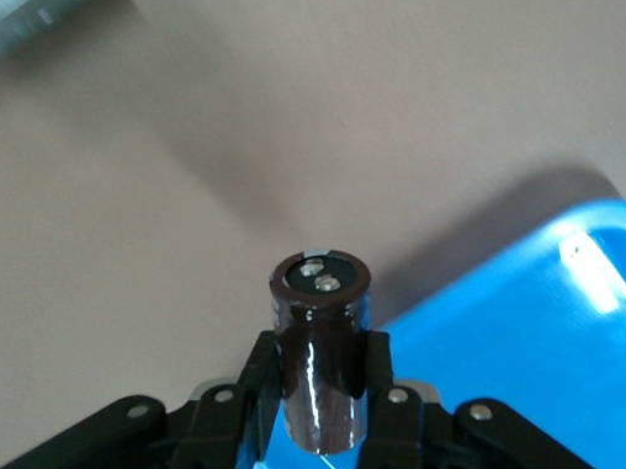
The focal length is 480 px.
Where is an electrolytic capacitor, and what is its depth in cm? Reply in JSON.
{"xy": [319, 344], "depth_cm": 13.7}
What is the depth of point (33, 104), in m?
0.242
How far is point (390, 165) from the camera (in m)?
0.248
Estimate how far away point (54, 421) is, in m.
0.306
